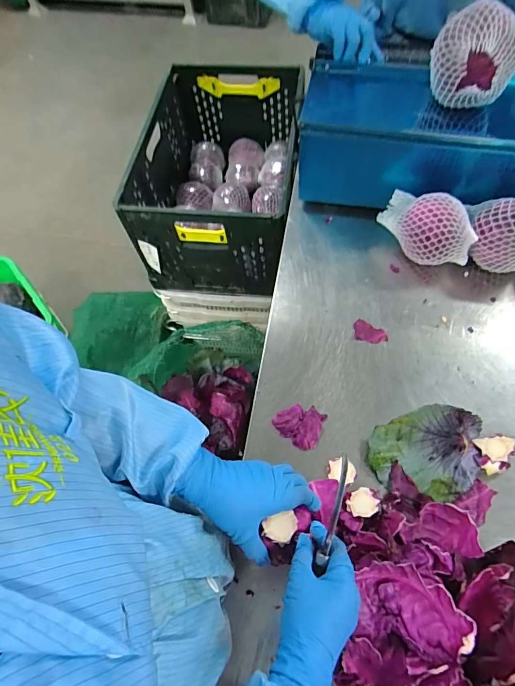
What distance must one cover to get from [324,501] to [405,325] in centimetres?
34.6

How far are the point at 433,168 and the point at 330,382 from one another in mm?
461

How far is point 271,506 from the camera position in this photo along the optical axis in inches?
16.68

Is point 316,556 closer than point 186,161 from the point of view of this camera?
Yes

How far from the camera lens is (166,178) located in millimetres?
1246

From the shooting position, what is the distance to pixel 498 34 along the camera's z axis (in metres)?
0.597

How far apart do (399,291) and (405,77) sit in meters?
0.418

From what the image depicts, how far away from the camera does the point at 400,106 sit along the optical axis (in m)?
0.842

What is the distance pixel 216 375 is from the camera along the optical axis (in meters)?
0.905

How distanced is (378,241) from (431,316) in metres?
0.198

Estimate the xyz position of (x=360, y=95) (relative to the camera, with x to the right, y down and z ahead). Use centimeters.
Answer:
(21.6, -50.2, 82.4)

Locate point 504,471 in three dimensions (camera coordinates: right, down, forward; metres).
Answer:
(0.375, 0.196, 0.541)

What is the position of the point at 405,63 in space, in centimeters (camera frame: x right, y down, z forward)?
(29.1, -53.8, 78.1)

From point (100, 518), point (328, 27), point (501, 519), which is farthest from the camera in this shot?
point (328, 27)

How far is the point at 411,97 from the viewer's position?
2.668ft

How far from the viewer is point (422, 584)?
41.4 centimetres

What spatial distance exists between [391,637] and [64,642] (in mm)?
427

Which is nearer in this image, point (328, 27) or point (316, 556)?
point (316, 556)

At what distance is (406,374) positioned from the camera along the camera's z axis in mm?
625

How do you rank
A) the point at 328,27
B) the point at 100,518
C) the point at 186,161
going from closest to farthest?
the point at 100,518 < the point at 328,27 < the point at 186,161

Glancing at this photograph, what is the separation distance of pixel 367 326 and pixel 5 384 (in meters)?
0.574

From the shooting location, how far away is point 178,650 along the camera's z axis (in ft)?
0.922

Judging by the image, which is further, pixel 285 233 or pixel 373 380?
pixel 285 233
